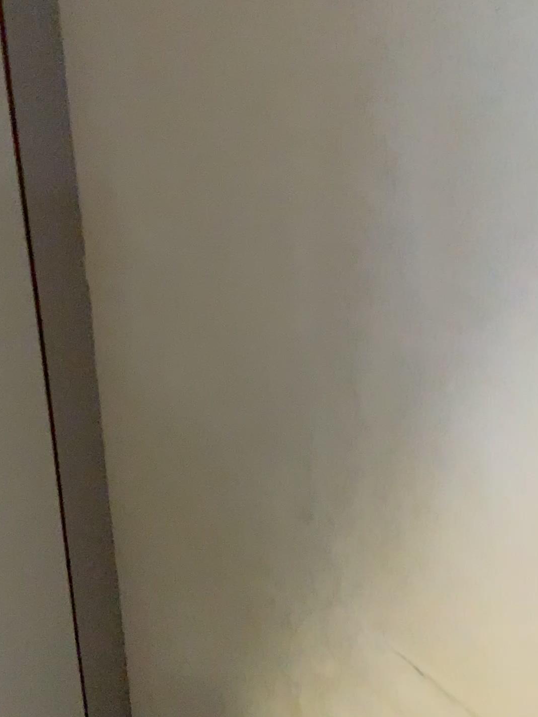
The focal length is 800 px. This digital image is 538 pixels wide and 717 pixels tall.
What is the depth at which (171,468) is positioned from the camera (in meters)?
0.65

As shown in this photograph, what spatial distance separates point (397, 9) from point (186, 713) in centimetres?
63

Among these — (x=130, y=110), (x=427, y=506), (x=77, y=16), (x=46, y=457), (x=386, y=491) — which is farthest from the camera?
(x=46, y=457)

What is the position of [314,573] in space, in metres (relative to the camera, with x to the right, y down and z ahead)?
(0.03, 0.13, 0.49)

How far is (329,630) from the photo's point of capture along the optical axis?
48 cm

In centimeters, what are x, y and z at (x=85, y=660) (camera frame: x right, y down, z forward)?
(-19, 32, 85)

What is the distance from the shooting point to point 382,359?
1.27 feet

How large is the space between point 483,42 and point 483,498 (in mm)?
185

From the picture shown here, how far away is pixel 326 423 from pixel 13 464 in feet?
1.31

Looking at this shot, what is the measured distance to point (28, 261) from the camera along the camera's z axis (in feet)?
2.24

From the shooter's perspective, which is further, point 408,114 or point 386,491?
point 386,491

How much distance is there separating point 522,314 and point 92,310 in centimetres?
48

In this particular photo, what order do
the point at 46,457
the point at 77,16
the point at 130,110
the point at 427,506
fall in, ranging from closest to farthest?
the point at 427,506
the point at 130,110
the point at 77,16
the point at 46,457

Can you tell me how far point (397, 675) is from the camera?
0.43m

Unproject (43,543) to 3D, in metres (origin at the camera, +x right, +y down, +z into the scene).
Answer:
(-0.22, 0.18, 0.77)

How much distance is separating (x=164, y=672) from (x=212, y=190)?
490 mm

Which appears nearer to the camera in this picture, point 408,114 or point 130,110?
point 408,114

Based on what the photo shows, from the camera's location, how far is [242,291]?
1.59ft

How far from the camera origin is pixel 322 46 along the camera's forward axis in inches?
14.7

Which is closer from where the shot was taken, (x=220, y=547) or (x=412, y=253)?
(x=412, y=253)

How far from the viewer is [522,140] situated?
29 centimetres

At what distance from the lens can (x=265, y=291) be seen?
462mm

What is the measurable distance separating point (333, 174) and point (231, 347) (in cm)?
16
